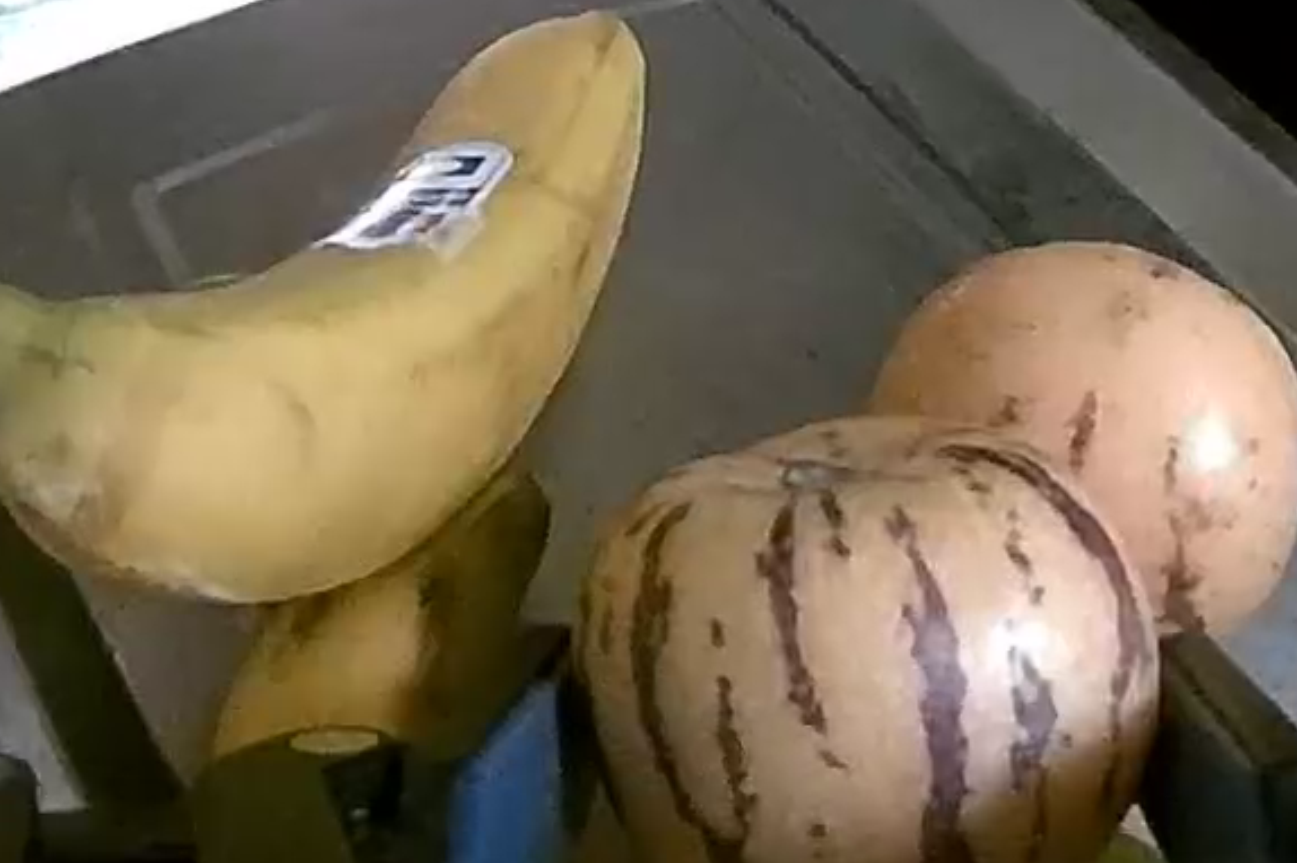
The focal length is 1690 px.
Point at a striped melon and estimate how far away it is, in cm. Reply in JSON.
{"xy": [866, 660], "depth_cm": 11.8}
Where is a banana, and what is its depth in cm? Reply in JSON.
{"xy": [263, 437], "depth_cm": 13.9}
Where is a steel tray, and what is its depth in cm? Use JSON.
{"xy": [891, 91], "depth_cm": 26.9}
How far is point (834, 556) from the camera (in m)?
0.122
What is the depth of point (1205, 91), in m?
0.267
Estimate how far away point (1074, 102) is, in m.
0.268
